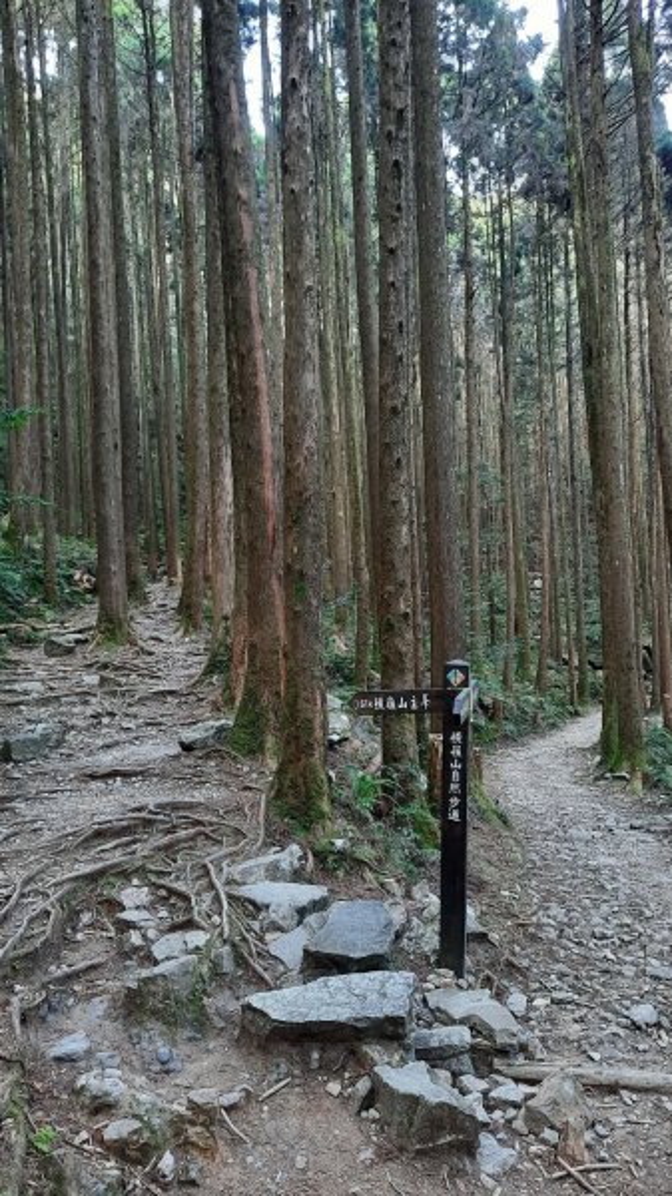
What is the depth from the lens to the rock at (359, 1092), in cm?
344.9
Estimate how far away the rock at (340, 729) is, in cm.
803.1
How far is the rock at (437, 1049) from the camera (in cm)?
378.3
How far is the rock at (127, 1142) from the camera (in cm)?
302.9
